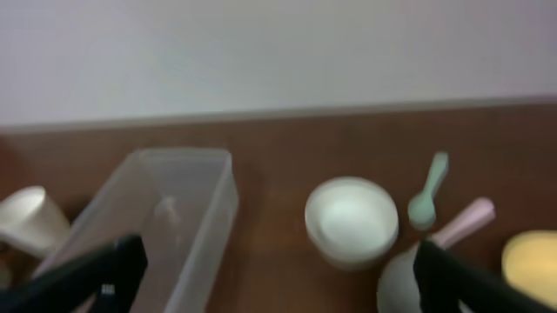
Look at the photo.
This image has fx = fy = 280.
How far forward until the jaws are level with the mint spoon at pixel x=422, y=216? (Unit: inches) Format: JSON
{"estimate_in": 9.9}
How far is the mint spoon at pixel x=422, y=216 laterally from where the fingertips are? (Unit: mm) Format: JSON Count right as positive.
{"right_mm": 203}
